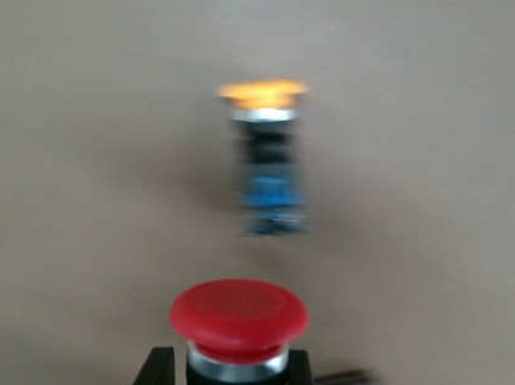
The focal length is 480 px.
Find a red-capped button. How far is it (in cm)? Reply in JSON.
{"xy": [240, 321], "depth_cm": 14.1}
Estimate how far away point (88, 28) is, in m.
0.262
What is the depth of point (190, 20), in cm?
26.0
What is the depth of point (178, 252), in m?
0.289
